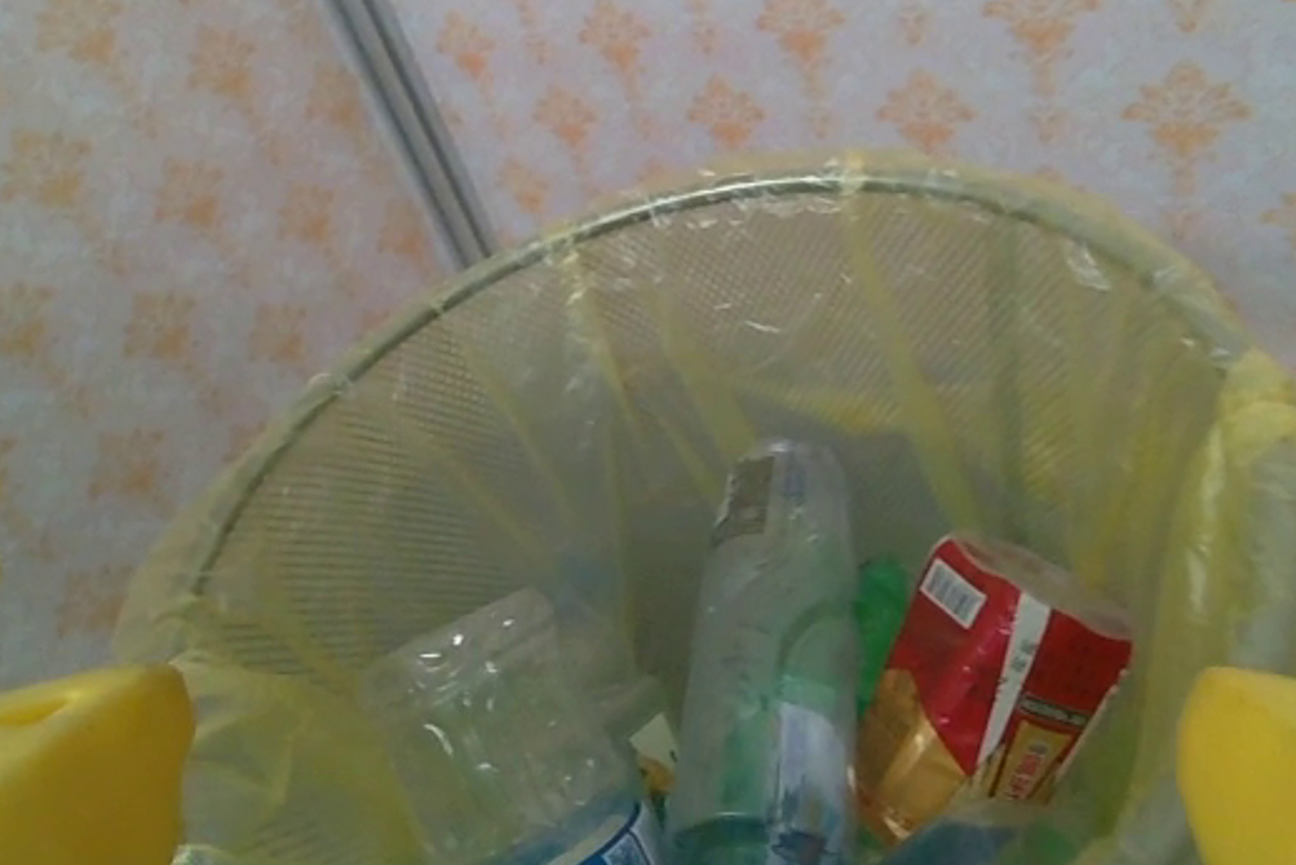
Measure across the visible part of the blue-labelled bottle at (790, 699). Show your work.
Actual size ≈ 5.1 cm
Endpoints: (687, 695), (852, 702)
Size in pixels = √((852 - 687)² + (702 - 695)²) = 165 px
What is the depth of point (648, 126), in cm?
71.2
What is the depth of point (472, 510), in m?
0.334
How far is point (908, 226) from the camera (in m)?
0.302
